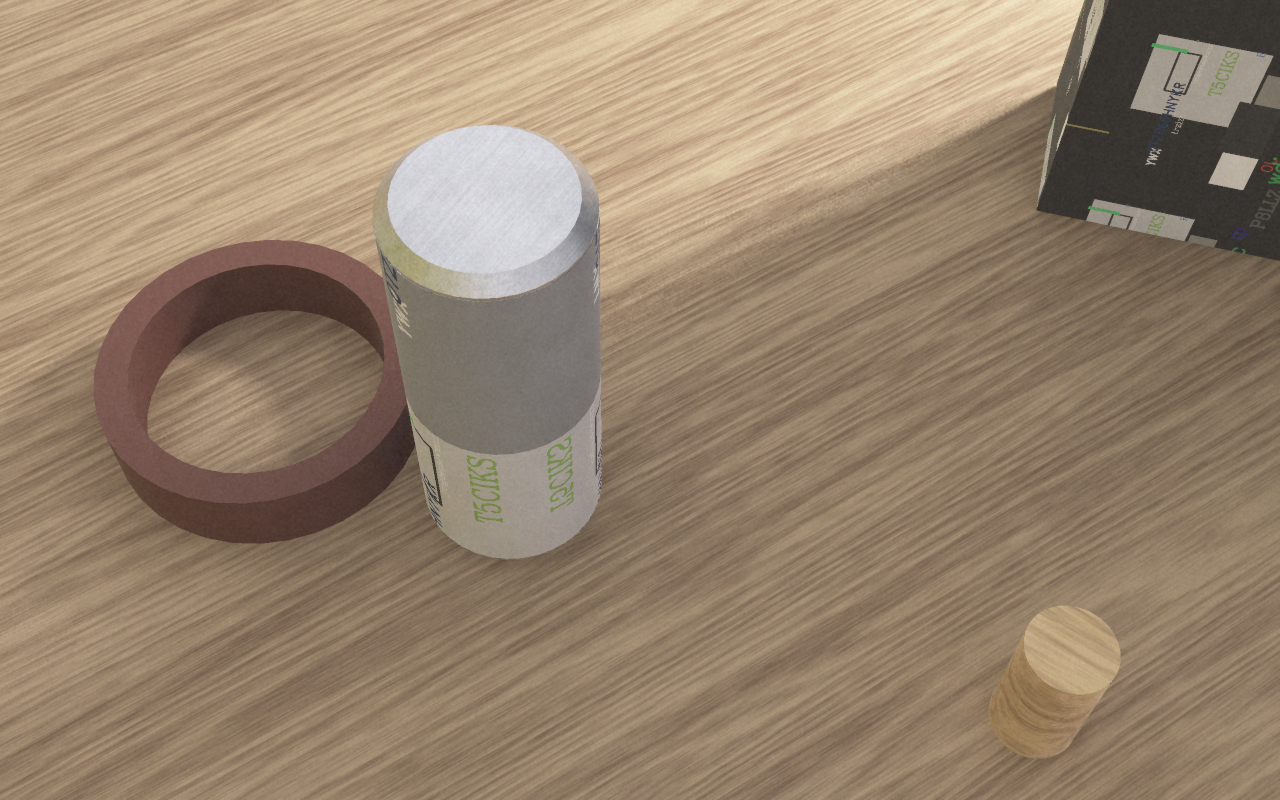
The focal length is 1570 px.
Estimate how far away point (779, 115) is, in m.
0.563
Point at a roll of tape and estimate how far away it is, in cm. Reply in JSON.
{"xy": [215, 303], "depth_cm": 49.9}
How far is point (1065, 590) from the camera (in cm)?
46.1
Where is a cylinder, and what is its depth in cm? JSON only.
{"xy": [1053, 681], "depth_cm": 39.7}
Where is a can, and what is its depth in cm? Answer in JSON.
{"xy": [497, 332], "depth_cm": 36.4}
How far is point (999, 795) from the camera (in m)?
0.426
